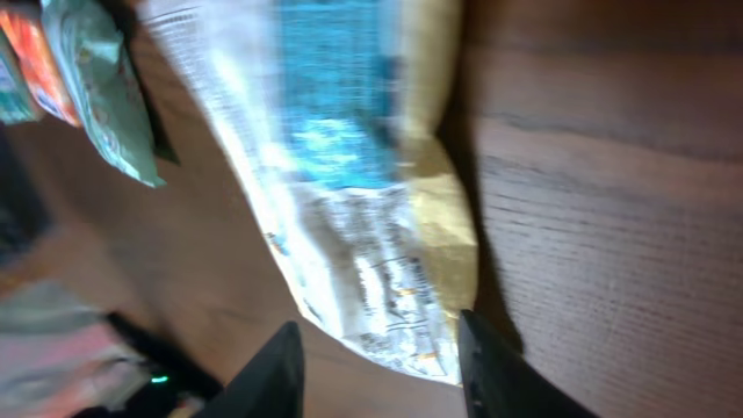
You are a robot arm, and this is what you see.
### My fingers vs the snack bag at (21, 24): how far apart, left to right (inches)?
left: 8.9 inches

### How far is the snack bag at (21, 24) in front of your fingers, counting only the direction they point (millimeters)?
roughly 195 millimeters

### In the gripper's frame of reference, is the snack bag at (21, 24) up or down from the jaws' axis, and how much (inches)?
up: 3.1 inches

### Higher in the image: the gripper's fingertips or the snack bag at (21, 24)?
the snack bag at (21, 24)

